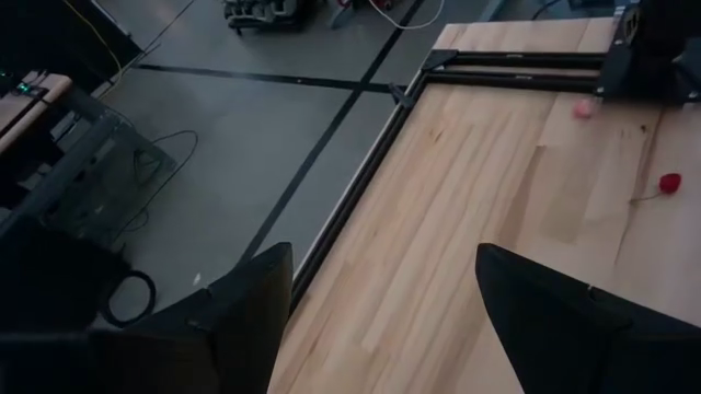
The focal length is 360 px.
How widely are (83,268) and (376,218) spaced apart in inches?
84.92

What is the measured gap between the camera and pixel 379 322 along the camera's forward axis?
0.518 metres

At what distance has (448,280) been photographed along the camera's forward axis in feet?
1.677

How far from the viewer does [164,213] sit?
7.855ft

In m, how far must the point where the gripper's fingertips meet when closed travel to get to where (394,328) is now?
0.431

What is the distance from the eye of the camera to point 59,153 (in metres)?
2.340

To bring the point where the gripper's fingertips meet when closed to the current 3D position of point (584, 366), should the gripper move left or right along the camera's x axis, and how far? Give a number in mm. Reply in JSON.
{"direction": "right", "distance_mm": 33}

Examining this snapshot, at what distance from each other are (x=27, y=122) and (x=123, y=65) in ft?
7.747

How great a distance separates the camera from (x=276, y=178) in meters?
2.131

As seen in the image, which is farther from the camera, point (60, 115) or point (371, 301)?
point (60, 115)

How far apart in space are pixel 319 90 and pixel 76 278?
1.874 metres

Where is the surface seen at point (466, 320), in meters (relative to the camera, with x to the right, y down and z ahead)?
(0.151, 0.161, 0.473)

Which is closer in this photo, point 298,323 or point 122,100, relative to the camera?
point 298,323

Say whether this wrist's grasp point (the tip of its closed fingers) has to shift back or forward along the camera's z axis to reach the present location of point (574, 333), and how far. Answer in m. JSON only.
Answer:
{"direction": "back", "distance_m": 0.043}

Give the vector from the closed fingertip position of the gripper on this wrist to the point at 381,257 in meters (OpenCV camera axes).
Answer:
(0.036, 0.074, 0.466)

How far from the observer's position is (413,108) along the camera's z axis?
29.09 inches

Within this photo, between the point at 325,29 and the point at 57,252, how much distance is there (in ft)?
8.046

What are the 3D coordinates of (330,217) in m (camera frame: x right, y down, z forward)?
(-0.041, 0.031, 0.646)

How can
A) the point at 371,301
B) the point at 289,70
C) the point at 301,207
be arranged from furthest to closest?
the point at 289,70 > the point at 301,207 > the point at 371,301

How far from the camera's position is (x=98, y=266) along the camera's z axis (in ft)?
6.884

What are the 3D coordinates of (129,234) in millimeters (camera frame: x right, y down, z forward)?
(-1533, 237, 2416)

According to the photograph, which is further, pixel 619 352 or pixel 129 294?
pixel 129 294

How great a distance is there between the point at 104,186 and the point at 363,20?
2.447 metres

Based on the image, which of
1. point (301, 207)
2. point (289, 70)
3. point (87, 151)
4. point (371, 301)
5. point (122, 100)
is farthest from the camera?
point (122, 100)

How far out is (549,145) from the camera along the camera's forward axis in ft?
1.863

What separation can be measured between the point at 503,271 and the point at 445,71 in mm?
729

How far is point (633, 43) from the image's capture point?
51.6 centimetres
